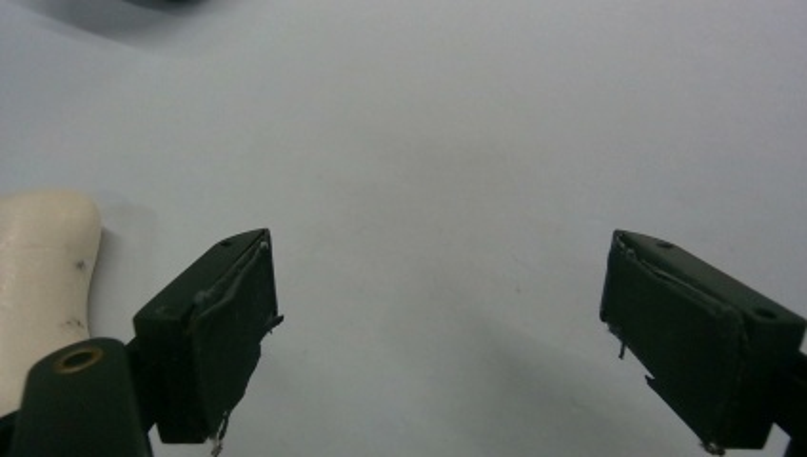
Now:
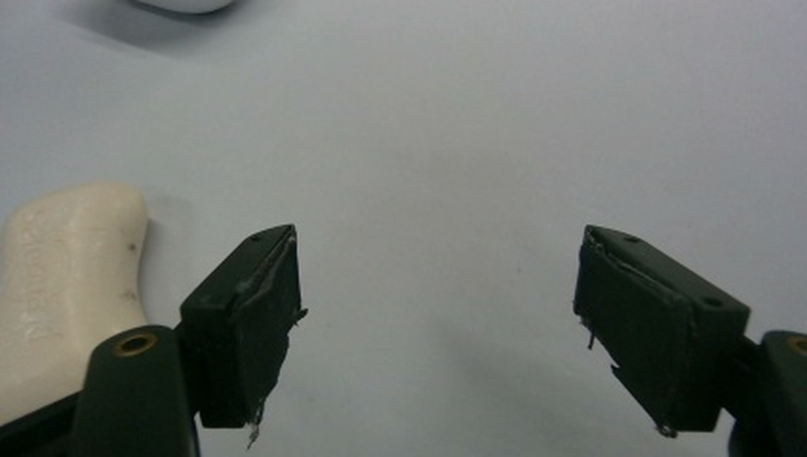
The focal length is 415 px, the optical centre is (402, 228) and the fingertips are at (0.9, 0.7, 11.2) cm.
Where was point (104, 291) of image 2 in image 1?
[43, 320]
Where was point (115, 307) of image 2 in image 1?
[55, 338]
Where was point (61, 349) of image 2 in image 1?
out of view
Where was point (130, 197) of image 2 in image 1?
[79, 207]
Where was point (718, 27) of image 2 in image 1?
[724, 23]
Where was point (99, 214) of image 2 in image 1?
[41, 228]
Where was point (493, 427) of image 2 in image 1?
out of view
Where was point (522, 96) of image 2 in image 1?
[520, 93]
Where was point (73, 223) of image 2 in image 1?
[10, 239]
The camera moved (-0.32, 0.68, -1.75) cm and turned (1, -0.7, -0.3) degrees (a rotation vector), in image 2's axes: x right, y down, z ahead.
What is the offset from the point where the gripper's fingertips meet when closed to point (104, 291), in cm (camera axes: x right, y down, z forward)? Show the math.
In image 1: (43, 320)
Lens distortion: small
Corrected for the turn = (43, 320) rotated by (-1, 0.7, 0.3) degrees = (50, 325)
Disparity in x = 50 - 104 = -54 px
Pixels from centre = 50 - 402 = -352 px
Depth = (focal length · move right - pixels from centre · move ahead) / disparity = (415 · (-0.32) - (-352) · (-1.75)) / (-54) = (-132.8 - 616) / (-54) = -748.8 / (-54) = 13.9 cm
Right of the camera = (x - centre x) · depth / focal length = (104 - 402) · 13.9 / 415 = -10.0 cm
Down from the camera = (y - centre y) · depth / focal length = (291 - 228) · 13.9 / 415 = 2.1 cm
From the fingertips = (right, down, depth) - fingertips = (-10.0, 2.1, 13.9) - (0.9, 0.7, 11.2) = (-10.9, 1.4, 2.7) cm
Would closing now pinch that exact spot? no
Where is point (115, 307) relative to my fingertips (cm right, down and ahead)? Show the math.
In image 1: (55, 338)
Lens distortion: small
Corrected for the turn = (55, 338) rotated by (-1, 0.7, 0.3) degrees = (61, 343)
Disparity in x = 61 - 115 = -54 px
Pixels from centre = 61 - 402 = -341 px
Depth = (focal length · move right - pixels from centre · move ahead) / disparity = (415 · (-0.32) - (-341) · (-1.75)) / (-54) = (-132.8 - 596.75) / (-54) = -729.55 / (-54) = 13.5 cm
Right of the camera ≈ -9.5 cm
Down from the camera ≈ 2.6 cm
From the fingertips = (right, down, depth) - fingertips = (-9.5, 2.6, 13.5) - (0.9, 0.7, 11.2) = (-10.4, 1.9, 2.3) cm
Would closing now pinch that exact spot? no
